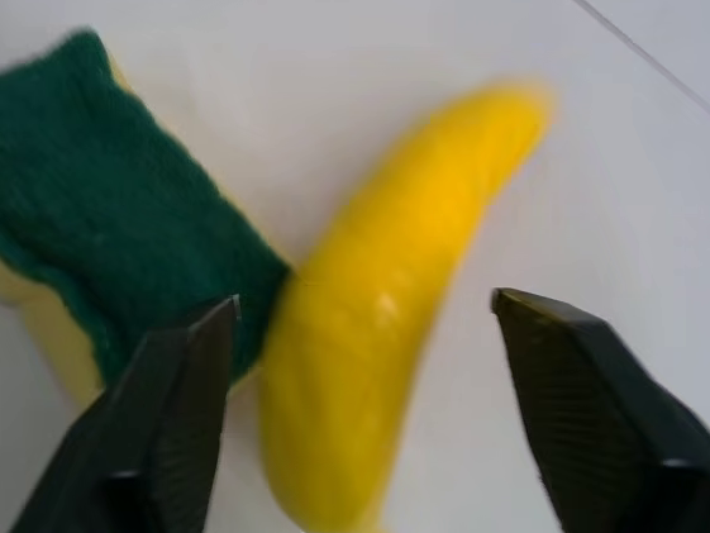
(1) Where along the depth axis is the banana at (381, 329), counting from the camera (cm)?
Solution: About 10.6 centimetres
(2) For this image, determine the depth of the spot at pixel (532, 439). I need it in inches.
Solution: About 3.4 inches
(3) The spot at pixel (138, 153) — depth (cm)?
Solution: About 11.8 centimetres
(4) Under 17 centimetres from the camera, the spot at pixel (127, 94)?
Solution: Yes
